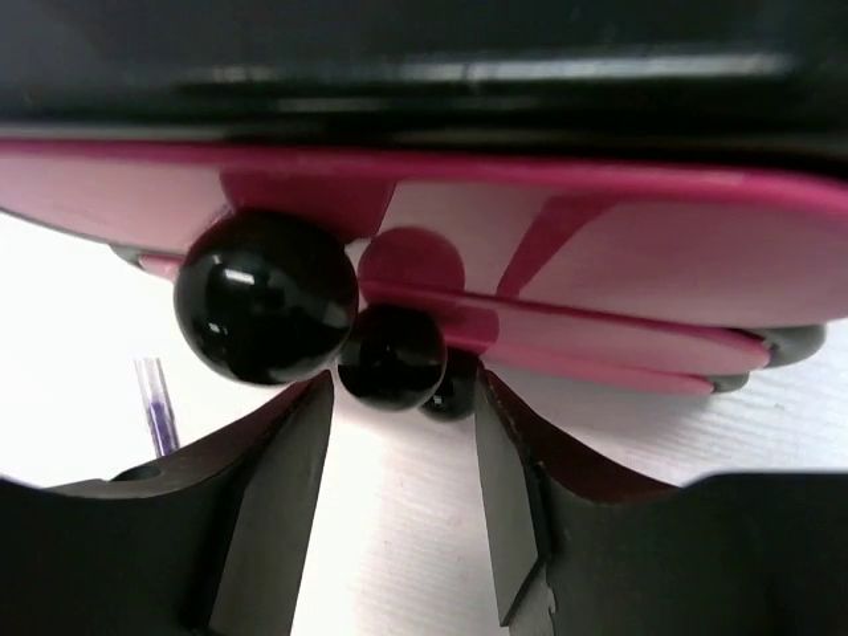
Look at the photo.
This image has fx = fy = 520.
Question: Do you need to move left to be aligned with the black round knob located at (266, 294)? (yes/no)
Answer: yes

